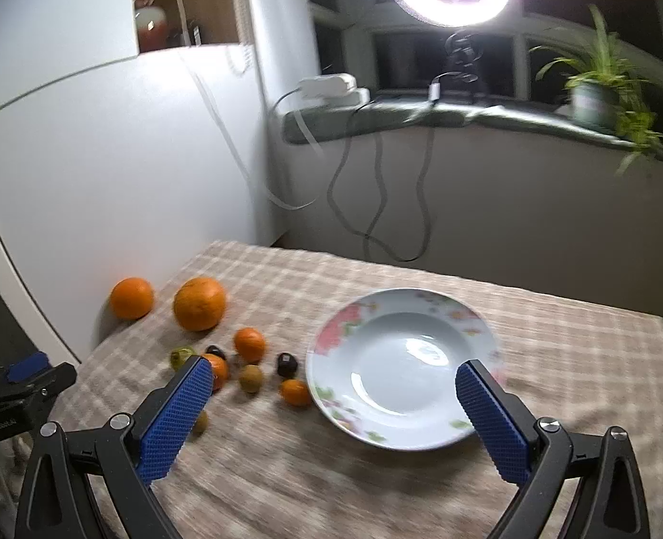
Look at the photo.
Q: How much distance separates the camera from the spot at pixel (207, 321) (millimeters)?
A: The depth is 331 mm.
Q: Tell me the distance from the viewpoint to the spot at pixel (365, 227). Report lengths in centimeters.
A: Its depth is about 68.5 cm.
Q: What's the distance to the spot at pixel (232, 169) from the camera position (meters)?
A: 0.590 m, roughly.
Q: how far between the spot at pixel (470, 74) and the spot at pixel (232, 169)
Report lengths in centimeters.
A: 57.9 cm or so.
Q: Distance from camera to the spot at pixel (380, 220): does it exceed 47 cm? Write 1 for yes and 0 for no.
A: 1
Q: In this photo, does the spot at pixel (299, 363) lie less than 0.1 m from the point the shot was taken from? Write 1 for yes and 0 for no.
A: 0
